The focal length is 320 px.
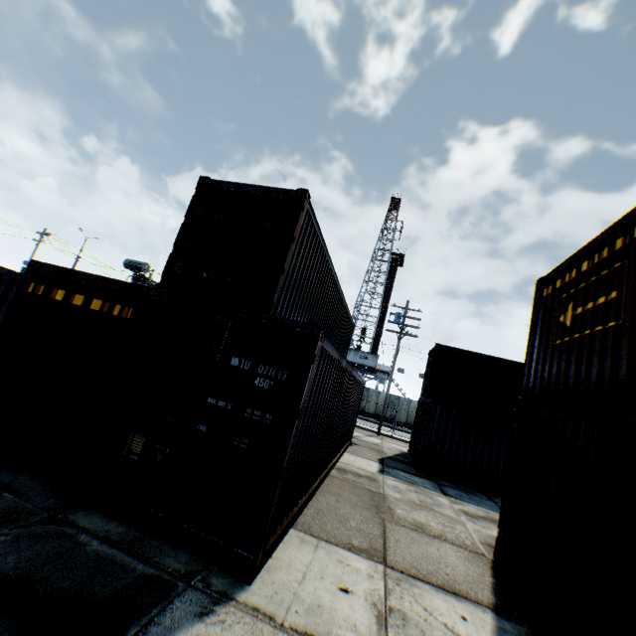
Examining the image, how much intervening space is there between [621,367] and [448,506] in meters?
6.68

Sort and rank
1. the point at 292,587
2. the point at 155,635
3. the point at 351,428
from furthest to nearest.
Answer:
the point at 351,428 > the point at 292,587 > the point at 155,635

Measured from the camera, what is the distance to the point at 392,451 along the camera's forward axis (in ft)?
53.6

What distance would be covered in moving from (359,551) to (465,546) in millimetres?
2893

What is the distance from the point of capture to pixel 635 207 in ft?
15.3

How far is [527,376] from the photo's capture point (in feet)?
22.6

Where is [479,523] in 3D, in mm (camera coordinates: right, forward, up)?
(4174, 8219, -5304)

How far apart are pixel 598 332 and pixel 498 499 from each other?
9.91 m

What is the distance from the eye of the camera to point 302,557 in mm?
4332

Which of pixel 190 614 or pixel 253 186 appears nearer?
pixel 190 614

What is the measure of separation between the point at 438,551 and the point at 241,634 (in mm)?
4370

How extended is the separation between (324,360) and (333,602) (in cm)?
293

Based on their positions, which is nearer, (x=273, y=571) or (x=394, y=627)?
(x=394, y=627)

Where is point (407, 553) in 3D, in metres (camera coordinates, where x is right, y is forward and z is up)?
(1.52, 5.38, -3.97)

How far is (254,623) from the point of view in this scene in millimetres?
3008

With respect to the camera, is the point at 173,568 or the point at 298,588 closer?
the point at 173,568

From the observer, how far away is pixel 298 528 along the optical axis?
16.9 ft

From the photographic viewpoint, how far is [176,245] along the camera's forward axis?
6855 mm

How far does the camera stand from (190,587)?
3227mm

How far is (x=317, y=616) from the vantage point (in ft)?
10.9

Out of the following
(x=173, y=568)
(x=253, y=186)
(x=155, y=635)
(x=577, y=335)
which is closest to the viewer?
(x=155, y=635)

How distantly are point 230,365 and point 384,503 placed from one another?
19.1 ft

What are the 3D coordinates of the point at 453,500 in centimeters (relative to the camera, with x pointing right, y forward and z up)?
(420, 984, -564)
